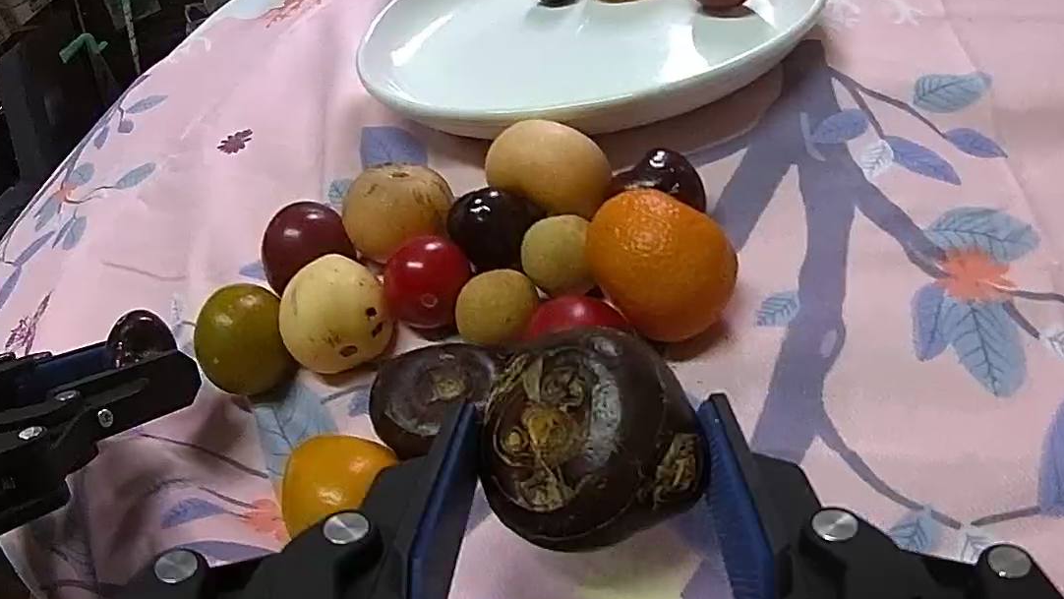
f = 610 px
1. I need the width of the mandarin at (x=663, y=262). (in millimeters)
45
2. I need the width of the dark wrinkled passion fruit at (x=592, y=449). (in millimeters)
41
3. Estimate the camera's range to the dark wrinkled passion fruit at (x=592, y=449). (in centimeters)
10.0
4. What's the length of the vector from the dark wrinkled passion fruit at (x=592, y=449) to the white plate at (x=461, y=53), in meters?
0.288
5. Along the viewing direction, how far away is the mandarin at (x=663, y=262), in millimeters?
157
